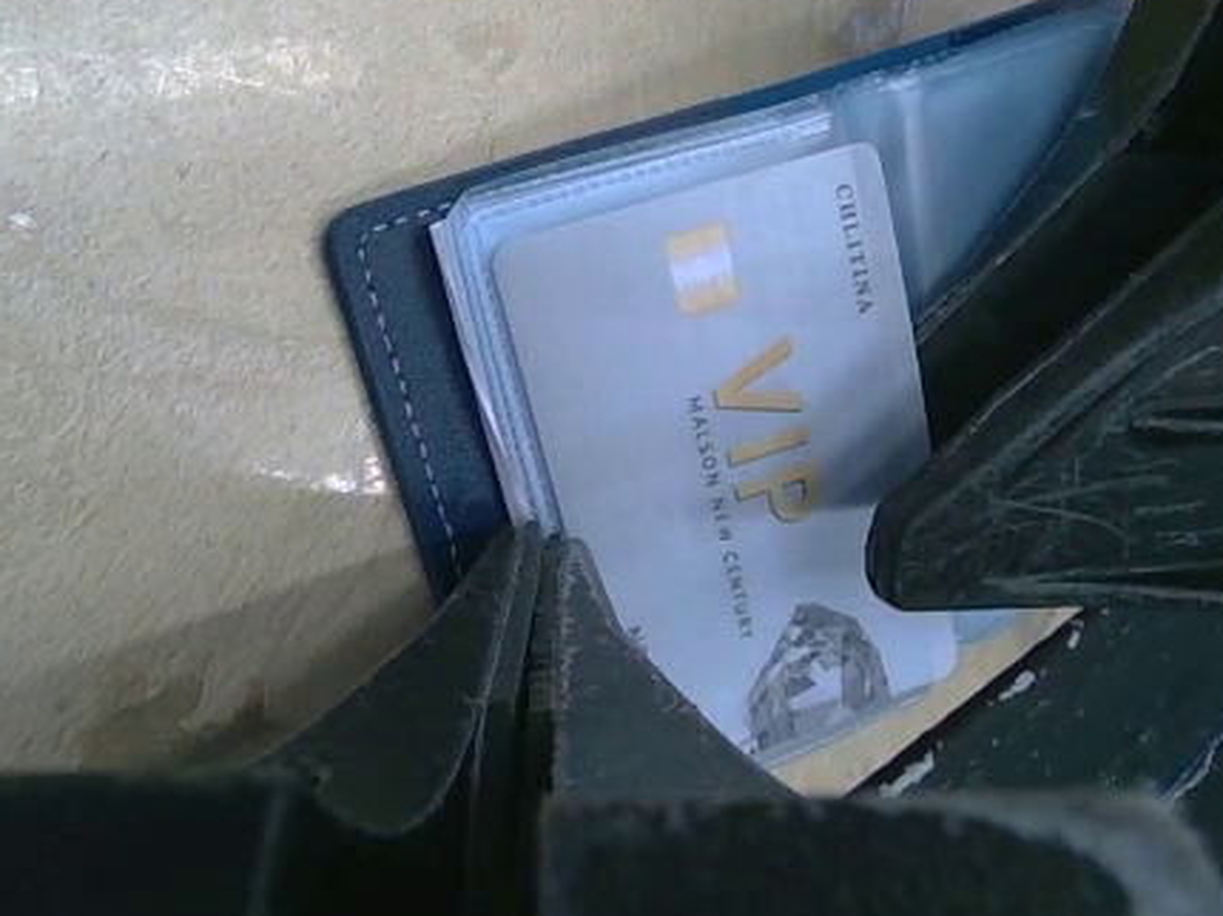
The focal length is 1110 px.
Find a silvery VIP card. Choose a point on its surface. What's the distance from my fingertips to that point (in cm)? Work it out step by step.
Where the fingertips would meet: at (539, 560), depth ≈ 14.8 cm
Silvery VIP card: at (712, 337), depth ≈ 14.6 cm
Ahead = object depth − fingertip depth = 14.6 − 14.8 = -0.2 cm
Right of the fingertips ≈ 2.3 cm
Down from the fingertips ≈ -3.0 cm
Total distance = √(ahead² + right² + down²) = √((-0.2)² + 2.3² + (-3.0)²) = 3.8 cm
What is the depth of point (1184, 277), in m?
0.129
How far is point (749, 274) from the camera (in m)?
0.146
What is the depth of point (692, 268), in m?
0.143
